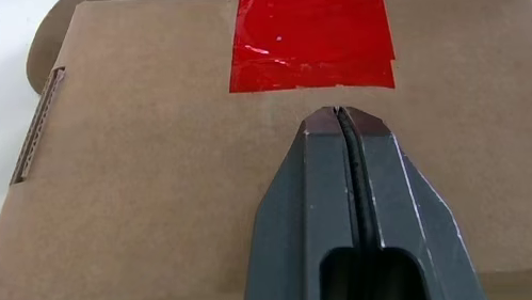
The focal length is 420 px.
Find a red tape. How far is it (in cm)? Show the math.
Pixel: (312, 40)
Endpoints: (233, 40), (390, 35)
Apparent size = √((390 − 233)² + (40 − 35)²) = 157 px
True size ≈ 4.6 cm
Depth = focal length × true size ÷ apparent size = 420 × 4.6 ÷ 157 = 12.3 cm
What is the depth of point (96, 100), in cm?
11.3
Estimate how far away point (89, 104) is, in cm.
11.2
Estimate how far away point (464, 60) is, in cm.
12.1
